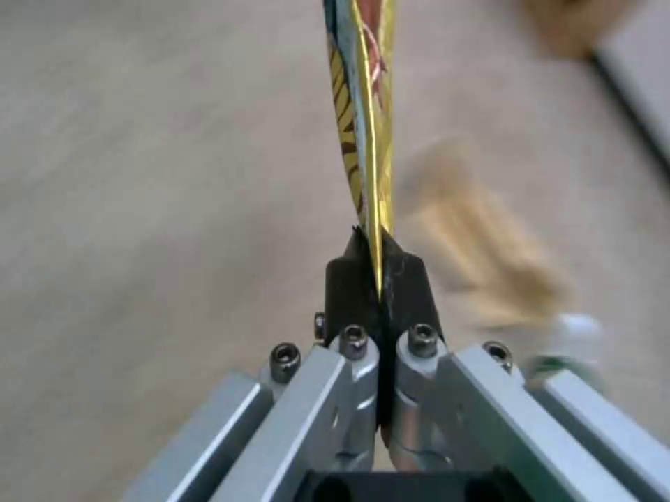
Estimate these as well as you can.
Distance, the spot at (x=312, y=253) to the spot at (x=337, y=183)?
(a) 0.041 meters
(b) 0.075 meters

b

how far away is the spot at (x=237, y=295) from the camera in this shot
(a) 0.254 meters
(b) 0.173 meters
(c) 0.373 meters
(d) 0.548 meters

a

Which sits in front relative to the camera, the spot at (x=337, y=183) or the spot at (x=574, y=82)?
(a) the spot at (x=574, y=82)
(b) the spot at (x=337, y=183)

b

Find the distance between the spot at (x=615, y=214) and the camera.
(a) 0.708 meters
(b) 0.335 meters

a

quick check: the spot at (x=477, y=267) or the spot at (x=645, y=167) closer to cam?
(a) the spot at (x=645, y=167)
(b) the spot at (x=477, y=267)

b

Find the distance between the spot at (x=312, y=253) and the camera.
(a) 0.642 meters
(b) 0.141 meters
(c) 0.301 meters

c

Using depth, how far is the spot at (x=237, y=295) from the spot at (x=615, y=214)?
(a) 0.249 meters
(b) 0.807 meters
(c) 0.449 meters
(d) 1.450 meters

b

